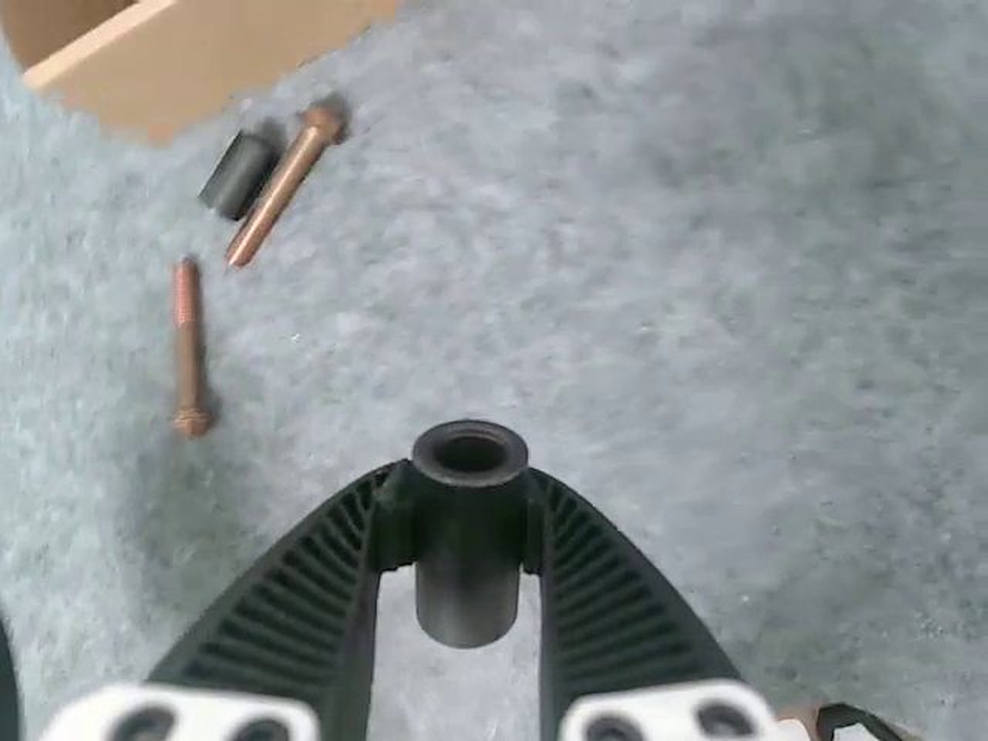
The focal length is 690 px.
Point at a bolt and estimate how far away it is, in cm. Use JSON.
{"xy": [320, 124], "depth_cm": 27.3}
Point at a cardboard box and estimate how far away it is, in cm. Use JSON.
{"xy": [152, 65], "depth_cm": 25.1}
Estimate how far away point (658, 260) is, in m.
0.259
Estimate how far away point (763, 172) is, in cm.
24.9
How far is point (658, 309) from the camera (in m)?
0.260
